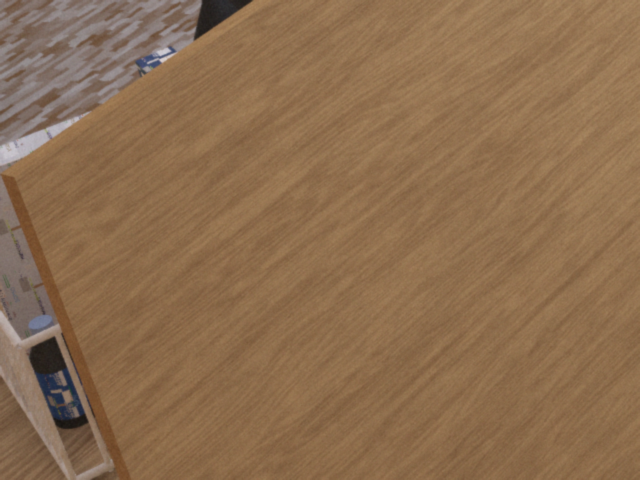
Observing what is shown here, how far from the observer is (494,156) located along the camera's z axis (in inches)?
85.09

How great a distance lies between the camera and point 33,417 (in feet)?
7.870

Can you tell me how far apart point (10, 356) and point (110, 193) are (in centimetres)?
64.8

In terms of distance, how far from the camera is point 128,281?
1.794 metres

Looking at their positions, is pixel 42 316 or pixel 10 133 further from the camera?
pixel 10 133

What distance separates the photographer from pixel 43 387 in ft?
7.833

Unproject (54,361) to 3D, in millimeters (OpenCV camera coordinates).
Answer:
(-324, 148, 2360)

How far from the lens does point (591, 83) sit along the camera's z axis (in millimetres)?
2271

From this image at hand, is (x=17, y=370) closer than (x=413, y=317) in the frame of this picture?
No

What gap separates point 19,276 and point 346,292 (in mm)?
613

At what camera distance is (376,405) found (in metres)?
2.088

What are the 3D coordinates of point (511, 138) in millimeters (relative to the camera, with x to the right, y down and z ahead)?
(216, -114, 2178)

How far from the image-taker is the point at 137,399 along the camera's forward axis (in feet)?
5.999

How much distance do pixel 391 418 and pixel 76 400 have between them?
0.472 meters

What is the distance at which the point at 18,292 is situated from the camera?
2.482 meters

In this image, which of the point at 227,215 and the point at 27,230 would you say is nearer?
the point at 27,230

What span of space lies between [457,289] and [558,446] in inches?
12.26
